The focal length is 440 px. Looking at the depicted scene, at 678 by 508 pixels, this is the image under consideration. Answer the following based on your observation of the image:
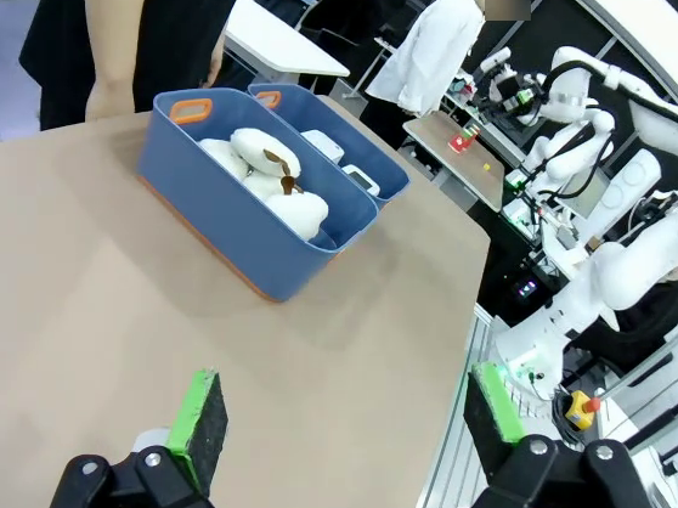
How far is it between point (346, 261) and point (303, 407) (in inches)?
10.44

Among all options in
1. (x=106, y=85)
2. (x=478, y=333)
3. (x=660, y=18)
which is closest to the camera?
(x=106, y=85)

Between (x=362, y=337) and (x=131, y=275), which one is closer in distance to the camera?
(x=131, y=275)

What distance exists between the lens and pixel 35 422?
245 millimetres

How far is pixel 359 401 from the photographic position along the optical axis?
452mm

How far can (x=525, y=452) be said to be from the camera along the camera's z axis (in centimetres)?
8.9

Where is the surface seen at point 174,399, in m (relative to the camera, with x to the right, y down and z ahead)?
(-0.136, 0.119, 0.332)

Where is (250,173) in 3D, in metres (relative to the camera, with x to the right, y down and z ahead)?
(-0.112, -0.102, 0.545)

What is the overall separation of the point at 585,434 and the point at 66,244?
3.416 feet

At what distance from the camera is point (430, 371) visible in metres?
0.565

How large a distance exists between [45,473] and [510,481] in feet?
0.965

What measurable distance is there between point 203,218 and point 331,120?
398 millimetres

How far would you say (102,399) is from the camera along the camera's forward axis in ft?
0.958

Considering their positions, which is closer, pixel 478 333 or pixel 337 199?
pixel 337 199

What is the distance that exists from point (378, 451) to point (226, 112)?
48.9 cm

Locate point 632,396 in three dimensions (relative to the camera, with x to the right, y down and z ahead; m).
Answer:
(1.638, 0.794, 1.989)

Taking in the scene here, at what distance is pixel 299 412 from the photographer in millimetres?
398

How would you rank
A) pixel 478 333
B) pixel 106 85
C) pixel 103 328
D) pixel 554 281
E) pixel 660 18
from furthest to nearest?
pixel 660 18, pixel 554 281, pixel 478 333, pixel 106 85, pixel 103 328

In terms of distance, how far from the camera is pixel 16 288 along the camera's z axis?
0.300m

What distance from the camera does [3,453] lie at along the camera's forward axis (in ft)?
0.697

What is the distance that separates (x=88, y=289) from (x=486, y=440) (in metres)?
0.355

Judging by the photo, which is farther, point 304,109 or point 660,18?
point 660,18

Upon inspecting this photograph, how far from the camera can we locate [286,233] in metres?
0.424
